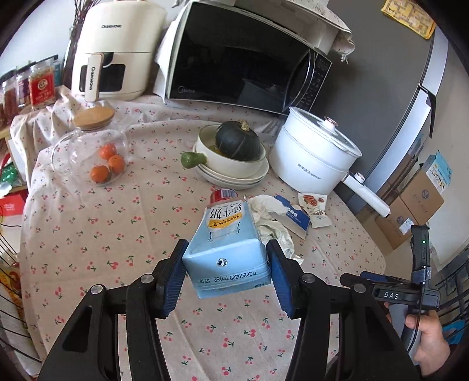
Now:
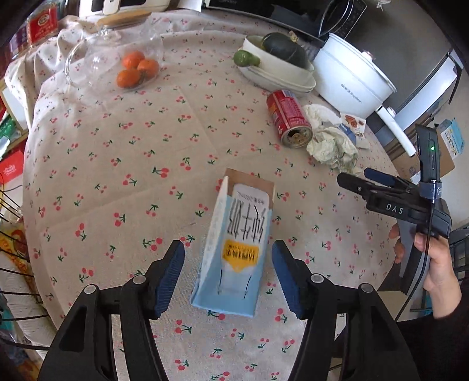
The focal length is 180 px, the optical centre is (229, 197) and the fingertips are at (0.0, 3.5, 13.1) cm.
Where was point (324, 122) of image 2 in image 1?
[270, 213]
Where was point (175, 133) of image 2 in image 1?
[126, 233]
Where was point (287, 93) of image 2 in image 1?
[225, 193]
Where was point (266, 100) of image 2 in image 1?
[210, 199]
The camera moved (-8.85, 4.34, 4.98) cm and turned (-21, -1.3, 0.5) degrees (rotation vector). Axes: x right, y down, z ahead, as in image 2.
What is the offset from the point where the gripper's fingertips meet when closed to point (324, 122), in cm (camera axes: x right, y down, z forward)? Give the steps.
In image 1: (270, 213)
Lens distortion: too large to triangulate
Depth: about 25.9 cm
Right of the camera: about 16.3 cm
Down from the camera: about -12.9 cm
From the fingertips = (right, down, depth) - fingertips = (16.3, -12.9, 25.9) - (0.0, 3.5, 13.1) = (16.3, -16.4, 12.8) cm
Between the fingers? no
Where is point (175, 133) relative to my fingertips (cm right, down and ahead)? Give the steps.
In image 1: (126, 233)
Lens distortion: too large to triangulate
Depth: about 20.1 cm
Right of the camera: about -6.5 cm
Down from the camera: about -7.7 cm
From the fingertips = (right, down, depth) - fingertips = (-6.5, -7.7, 20.1) - (0.0, 3.5, 13.1) = (-6.5, -11.2, 7.0) cm
Between the fingers? no
